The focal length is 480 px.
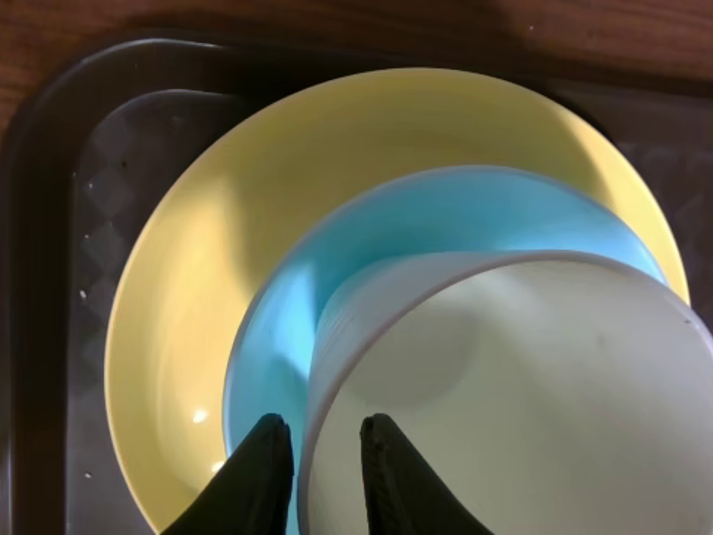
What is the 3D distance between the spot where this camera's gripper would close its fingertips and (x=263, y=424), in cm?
1.4

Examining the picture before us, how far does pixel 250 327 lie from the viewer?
0.117m

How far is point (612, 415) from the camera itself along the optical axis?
0.360ft

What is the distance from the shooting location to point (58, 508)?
0.514 ft

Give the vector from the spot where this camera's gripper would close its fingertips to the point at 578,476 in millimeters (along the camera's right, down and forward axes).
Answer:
(59, 14, 19)

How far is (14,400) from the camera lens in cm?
14.3

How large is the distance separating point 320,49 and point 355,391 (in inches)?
4.41

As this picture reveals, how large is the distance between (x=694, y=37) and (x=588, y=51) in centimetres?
3.9

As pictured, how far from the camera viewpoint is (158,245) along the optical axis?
0.444 feet

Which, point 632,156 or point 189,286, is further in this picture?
point 632,156

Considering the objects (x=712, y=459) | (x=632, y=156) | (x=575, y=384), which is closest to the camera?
(x=712, y=459)

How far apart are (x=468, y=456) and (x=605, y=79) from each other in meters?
0.134

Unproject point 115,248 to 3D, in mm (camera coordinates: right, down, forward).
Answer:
(-78, -6, 149)

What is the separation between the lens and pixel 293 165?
14.3 cm

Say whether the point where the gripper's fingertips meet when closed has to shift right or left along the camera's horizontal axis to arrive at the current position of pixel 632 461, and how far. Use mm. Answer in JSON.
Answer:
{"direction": "right", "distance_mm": 65}

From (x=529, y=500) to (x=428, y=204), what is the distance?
7.7 centimetres

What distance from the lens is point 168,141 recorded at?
0.147 m

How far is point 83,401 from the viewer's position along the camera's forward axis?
154mm

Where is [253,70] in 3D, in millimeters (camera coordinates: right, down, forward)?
(-33, -62, 149)

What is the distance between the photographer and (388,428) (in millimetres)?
83

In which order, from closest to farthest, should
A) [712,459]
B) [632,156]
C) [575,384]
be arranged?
1. [712,459]
2. [575,384]
3. [632,156]

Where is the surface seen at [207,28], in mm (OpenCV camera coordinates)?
(-47, -74, 147)

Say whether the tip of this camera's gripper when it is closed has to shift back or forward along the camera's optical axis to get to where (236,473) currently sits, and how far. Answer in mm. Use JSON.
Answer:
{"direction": "back", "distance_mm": 28}

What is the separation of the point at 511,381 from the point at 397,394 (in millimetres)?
39

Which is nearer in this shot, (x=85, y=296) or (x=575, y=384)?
(x=575, y=384)

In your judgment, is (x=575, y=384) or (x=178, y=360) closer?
(x=575, y=384)

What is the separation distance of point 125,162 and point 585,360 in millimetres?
140
